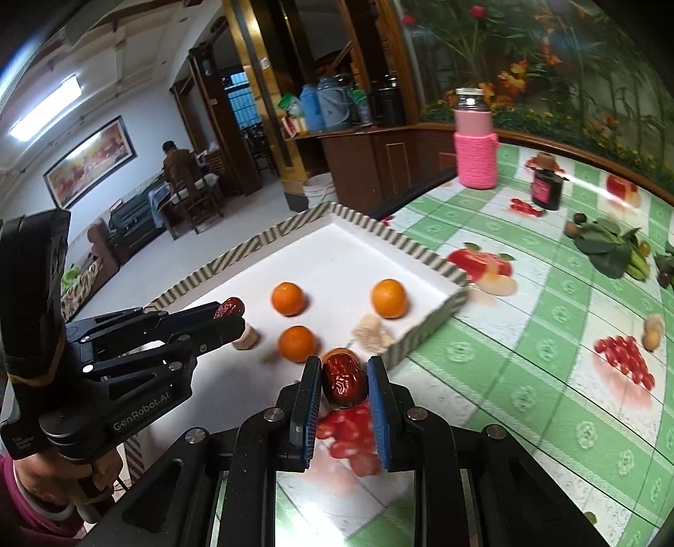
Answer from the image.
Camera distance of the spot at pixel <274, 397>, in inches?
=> about 7.6 in
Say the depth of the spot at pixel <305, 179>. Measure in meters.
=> about 1.958 m
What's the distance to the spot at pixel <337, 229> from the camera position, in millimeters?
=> about 343 mm
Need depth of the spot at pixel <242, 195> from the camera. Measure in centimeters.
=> about 338.0 cm
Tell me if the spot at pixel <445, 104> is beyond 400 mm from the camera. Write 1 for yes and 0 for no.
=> 1
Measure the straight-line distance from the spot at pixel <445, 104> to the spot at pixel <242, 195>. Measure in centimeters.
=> about 314.5 cm
